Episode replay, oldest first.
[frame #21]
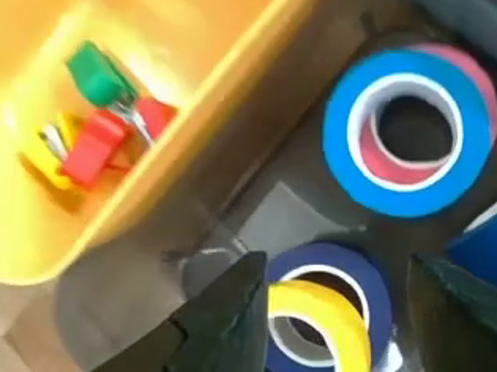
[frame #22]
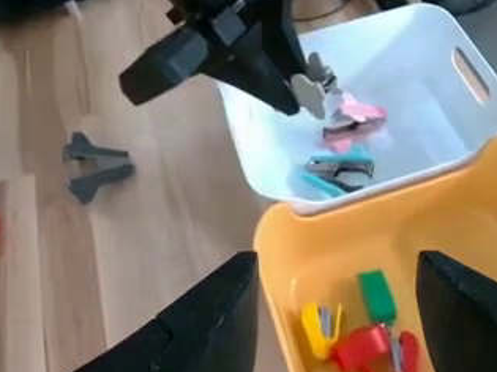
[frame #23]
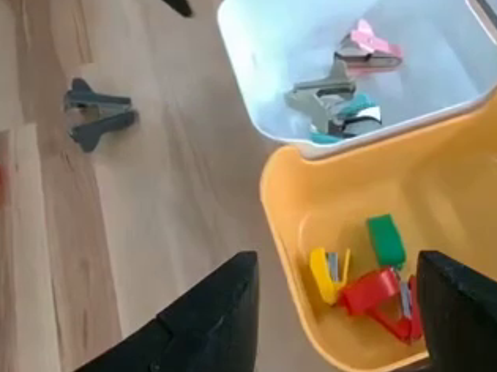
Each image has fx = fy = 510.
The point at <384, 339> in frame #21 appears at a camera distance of 0.203 m.
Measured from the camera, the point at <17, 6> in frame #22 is 0.570 m away.
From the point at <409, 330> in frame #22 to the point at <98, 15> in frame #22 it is 0.460 m.
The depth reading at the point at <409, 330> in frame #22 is 0.347 m.
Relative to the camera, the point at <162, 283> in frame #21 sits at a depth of 0.267 m.
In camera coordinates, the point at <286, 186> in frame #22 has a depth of 0.418 m.
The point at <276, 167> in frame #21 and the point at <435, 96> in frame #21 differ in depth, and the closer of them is the point at <435, 96> in frame #21.
